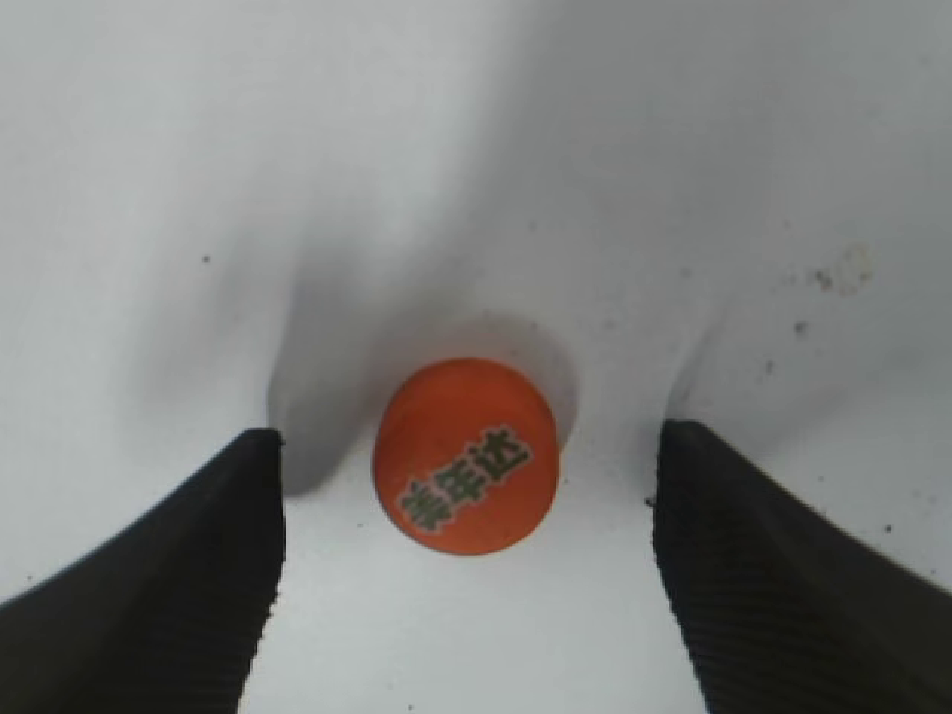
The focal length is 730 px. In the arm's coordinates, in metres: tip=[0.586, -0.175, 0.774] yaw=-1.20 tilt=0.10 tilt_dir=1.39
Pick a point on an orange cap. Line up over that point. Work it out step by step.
Orange cap: at (467, 442)
Going straight down, the gripper lands at: (472, 483)
Gap right in the picture ≈ 0.000 m
Gap up in the picture ≈ 0.015 m
Picture right, in the arm's axes = (cos(yaw), sin(yaw)) = (cos(-1.20), sin(-1.20)) = (0.362, -0.932)
Picture up, in the arm's axes = (-sin(yaw), cos(yaw)) = (0.932, 0.362)
Move = gap right × picture right + gap up × picture up = 0.000 × (0.362, -0.932) + 0.015 × (0.932, 0.362) = (0.014, 0.005) m
Target = tip + move = (0.586, -0.175) + (0.014, 0.005) = (0.600, -0.170) m
Distance to move = √(0.014² + 0.005²) = 0.015 m
Lined up before the move (within 0.02 m)? 0.015 < 0.02, so yes
